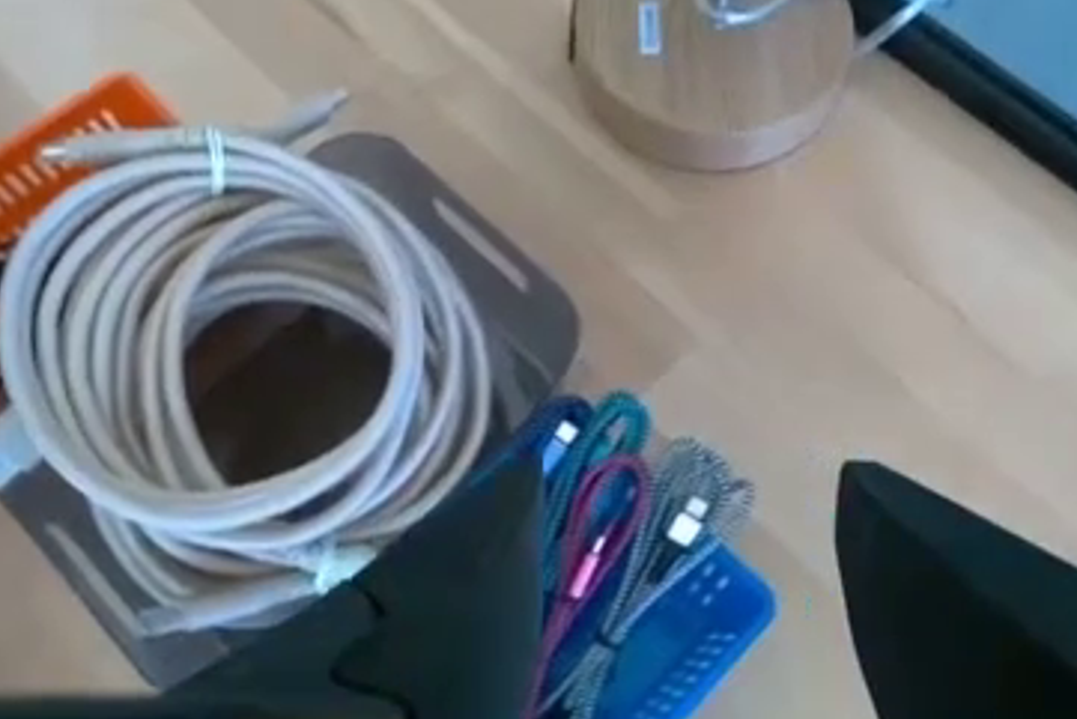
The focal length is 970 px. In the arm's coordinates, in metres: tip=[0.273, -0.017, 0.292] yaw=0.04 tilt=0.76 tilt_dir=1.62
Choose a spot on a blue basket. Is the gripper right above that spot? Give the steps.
Blue basket: at (684, 648)
Spot straight below the gripper: (640, 675)
Gap right in the picture ≈ 0.017 m
Gap up in the picture ≈ 0.010 m
Picture right, in the arm's axes = (cos(yaw), sin(yaw)) = (cos(0.04), sin(0.04)) = (0.999, 0.040)
Picture up, in the arm's axes = (-sin(yaw), cos(yaw)) = (-0.040, 0.999)
Move = gap right × picture right + gap up × picture up = 0.017 × (0.999, 0.040) + 0.010 × (-0.040, 0.999) = (0.017, 0.011) m
New position = tip + move = (0.273, -0.017) + (0.017, 0.011) = (0.290, -0.006) m
Length of the move = √(0.017² + 0.011²) = 0.02025 m
Lined up (within 0.02 m)? 0.02025 ≥ 0.02, so no
